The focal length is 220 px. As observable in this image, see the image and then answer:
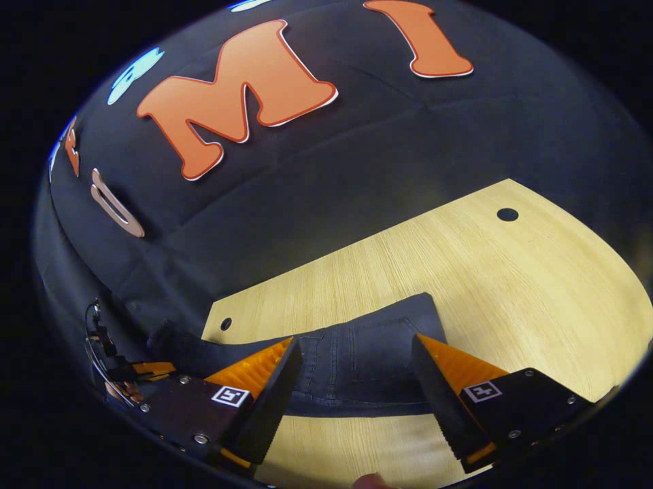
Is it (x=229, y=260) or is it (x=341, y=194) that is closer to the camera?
(x=341, y=194)

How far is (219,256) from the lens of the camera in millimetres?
585

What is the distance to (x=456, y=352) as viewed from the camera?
9.9 cm

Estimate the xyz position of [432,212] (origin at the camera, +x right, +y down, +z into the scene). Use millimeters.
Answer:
(287, -102, 536)

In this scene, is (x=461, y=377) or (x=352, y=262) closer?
(x=461, y=377)

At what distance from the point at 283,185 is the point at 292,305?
1.067ft

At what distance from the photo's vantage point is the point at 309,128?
0.353 metres

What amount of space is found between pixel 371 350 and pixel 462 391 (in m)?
0.265

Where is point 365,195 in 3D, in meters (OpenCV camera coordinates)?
(0.088, -0.127, 0.484)

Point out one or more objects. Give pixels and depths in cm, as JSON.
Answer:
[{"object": "jeans", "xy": [356, 370], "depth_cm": 28.0}, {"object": "table", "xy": [457, 258], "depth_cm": 37.9}]

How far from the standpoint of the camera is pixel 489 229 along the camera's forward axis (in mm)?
389

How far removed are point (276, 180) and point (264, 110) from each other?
17.3cm

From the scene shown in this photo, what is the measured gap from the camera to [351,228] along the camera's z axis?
556 mm

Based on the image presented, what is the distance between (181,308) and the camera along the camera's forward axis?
67.2 centimetres

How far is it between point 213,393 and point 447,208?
24.42 inches

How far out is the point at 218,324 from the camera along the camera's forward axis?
24.43 inches

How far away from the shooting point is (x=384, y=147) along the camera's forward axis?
39.4cm
